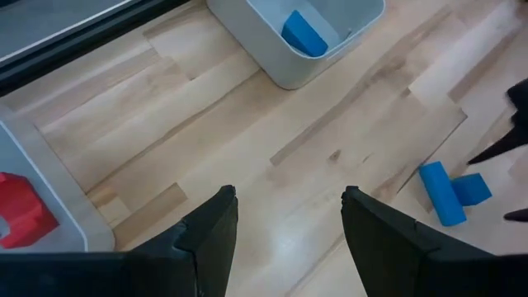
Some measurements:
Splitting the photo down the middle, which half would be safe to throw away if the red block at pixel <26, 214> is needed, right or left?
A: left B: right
B
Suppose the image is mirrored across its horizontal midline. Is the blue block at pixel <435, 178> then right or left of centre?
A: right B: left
A
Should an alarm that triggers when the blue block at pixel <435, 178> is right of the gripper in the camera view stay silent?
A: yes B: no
B
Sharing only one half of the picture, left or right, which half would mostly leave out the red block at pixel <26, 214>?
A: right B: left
A
